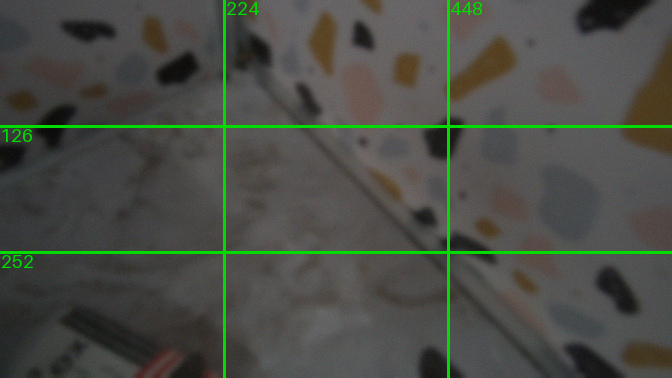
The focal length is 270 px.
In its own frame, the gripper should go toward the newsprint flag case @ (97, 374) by 0.136 m to the left and 0.075 m down.
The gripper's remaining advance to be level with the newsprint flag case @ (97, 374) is 0.047 m.
